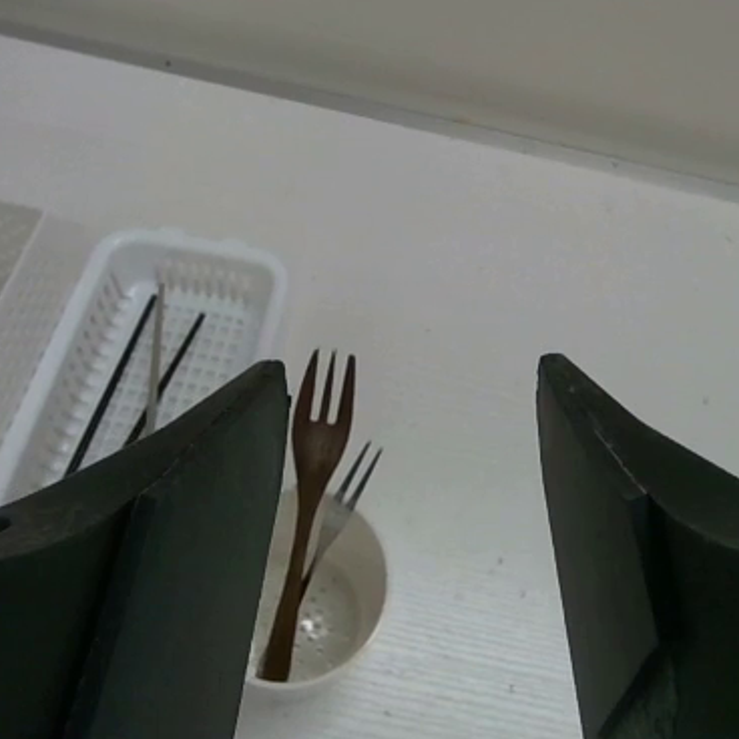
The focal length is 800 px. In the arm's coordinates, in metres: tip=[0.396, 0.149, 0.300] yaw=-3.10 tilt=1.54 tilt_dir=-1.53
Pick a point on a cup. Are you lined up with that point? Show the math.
Cup: at (326, 679)
Going straight down, the gripper lands at: (339, 678)
Gap right in the picture ≈ -0.008 m
Gap up in the picture ≈ -0.016 m
Picture right, in the arm's axes = (cos(yaw), sin(yaw)) = (cos(-3.10), sin(-3.10)) = (-0.999, -0.042)
Picture up, in the arm's axes = (-sin(yaw), cos(yaw)) = (0.042, -0.999)
Move = gap right × picture right + gap up × picture up = -0.008 × (-0.999, -0.042) + (-0.016) × (0.042, -0.999) = (0.007, 0.016) m
Target = tip + move = (0.396, 0.149) + (0.007, 0.016) = (0.403, 0.165) m
Length of the move = √(0.007² + 0.016²) = 0.017 m
Lined up (within 0.02 m)? 0.017 < 0.02, so yes
